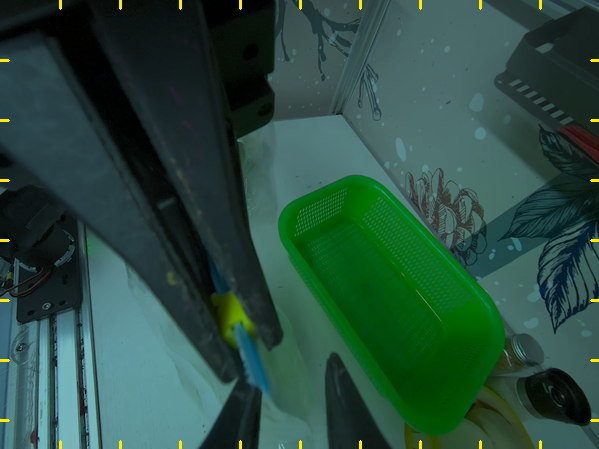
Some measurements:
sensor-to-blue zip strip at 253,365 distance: 65 mm
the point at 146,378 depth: 354 mm
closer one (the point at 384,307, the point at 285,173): The point at 384,307
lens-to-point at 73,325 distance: 363 mm
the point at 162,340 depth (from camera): 381 mm
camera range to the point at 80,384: 333 mm
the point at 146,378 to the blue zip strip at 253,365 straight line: 394 mm
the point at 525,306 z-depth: 561 mm
